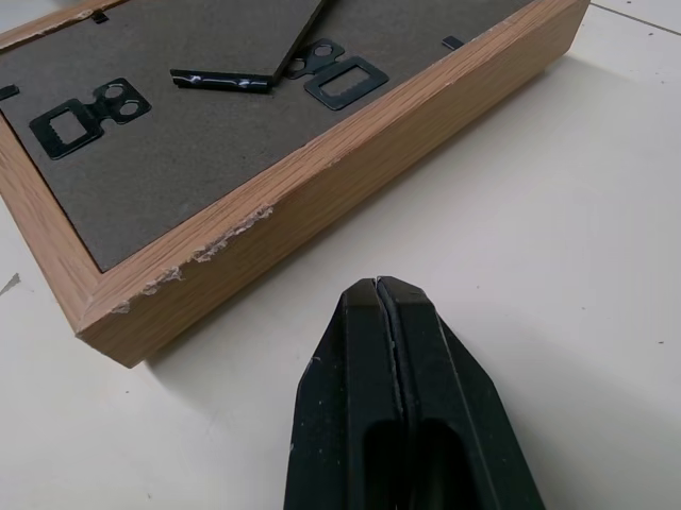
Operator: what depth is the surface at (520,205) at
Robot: It's roughly 12.1 cm from the lens.
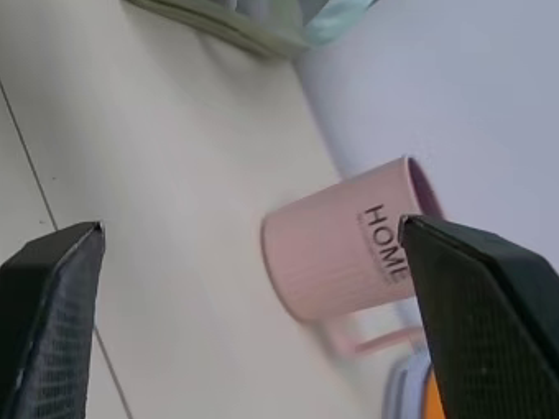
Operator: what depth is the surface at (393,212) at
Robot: It's roughly 34.8 cm from the lens.
